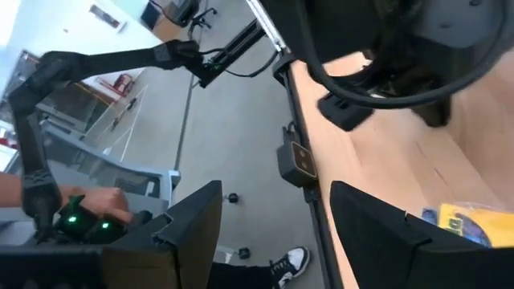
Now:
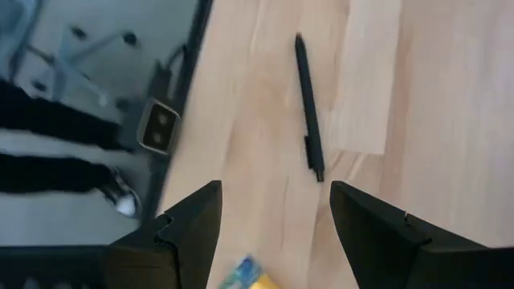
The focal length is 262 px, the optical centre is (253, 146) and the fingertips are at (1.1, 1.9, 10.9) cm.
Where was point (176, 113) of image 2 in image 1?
[308, 150]
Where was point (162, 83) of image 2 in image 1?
[291, 136]
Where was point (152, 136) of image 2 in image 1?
[301, 163]
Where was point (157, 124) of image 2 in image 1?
[300, 156]
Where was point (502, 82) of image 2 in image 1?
out of view
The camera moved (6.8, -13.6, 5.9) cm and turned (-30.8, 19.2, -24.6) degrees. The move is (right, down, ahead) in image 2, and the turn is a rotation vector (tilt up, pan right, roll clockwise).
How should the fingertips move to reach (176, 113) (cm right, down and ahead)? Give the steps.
Match in image 1: (308, 150)
Lens distortion: small
Corrected for the turn = (308, 150) rotated by (30.8, -19.2, 24.6) degrees = (247, 7)
Shift in y = 7 - 113 = -106 px
Pixels from centre = 7 - 146 = -139 px
Depth = (focal length * move down - pixels from centre * move ahead) / shift = (262 * (-13.6) - (-139) * 5.9) / (-106) = (-3563.2 - (-820.1)) / (-106) = -2743.1 / (-106) = 25.9 cm
Right of the camera = (x - centre x) * depth / focal length = (176 - 253) * 25.9 / 262 = -7.6 cm
Down from the camera = (y - centre y) * depth / focal length = (113 - 146) * 25.9 / 262 = -3.3 cm
From the fingertips = (right, down, depth) - fingertips = (-7.6, -3.3, 25.9) - (1.1, 1.9, 10.9) = (-8.7, -5.2, 15.0) cm
Between the fingers? no
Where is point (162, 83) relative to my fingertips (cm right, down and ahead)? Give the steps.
Match in image 1: (291, 136)
Lens distortion: small
Corrected for the turn = (291, 136) rotated by (30.8, -19.2, 24.6) degrees = (237, -20)
Shift in y = -20 - 83 = -103 px
Pixels from centre = -20 - 146 = -166 px
Depth = (focal length * move down - pixels from centre * move ahead) / shift = (262 * (-13.6) - (-166) * 5.9) / (-103) = (-3563.2 - (-979.4)) / (-103) = -2583.8 / (-103) = 25.1 cm
Right of the camera = (x - centre x) * depth / focal length = (162 - 253) * 25.1 / 262 = -8.7 cm
Down from the camera = (y - centre y) * depth / focal length = (83 - 146) * 25.1 / 262 = -6.0 cm
From the fingertips = (right, down, depth) - fingertips = (-8.7, -6.0, 25.1) - (1.1, 1.9, 10.9) = (-9.8, -7.9, 14.2) cm
Between the fingers? no
